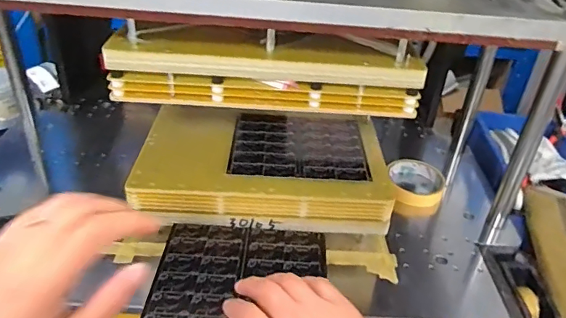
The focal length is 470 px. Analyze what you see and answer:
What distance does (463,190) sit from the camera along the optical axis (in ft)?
2.552

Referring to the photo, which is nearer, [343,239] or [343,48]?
[343,48]

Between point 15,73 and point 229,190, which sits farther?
point 15,73

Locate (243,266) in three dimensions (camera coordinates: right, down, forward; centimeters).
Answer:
(-3.9, 10.8, 47.6)

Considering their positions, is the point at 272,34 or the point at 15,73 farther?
the point at 15,73

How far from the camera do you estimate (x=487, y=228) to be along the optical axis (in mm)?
623

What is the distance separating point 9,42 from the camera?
0.657 m

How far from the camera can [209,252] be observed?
1.610ft

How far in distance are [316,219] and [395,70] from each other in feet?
0.624

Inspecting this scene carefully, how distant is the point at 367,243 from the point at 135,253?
0.271 m

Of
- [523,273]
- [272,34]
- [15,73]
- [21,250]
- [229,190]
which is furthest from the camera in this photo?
[15,73]

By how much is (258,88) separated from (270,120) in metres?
0.179

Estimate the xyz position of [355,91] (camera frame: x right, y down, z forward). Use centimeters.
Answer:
(6.9, -6.4, 44.2)

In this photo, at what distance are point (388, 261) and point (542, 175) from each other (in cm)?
31.5

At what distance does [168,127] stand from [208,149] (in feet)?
0.247

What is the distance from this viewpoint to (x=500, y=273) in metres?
0.554

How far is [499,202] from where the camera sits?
0.594 m

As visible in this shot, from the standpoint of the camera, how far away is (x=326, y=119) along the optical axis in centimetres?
63.0

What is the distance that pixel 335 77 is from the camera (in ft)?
1.422

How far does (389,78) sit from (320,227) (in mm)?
190

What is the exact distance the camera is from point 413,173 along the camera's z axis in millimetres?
696

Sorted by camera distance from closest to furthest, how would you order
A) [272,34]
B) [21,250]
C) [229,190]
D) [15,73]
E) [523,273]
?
[21,250], [272,34], [229,190], [523,273], [15,73]

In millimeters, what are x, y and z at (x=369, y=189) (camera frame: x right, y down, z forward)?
(99, 34, 527)
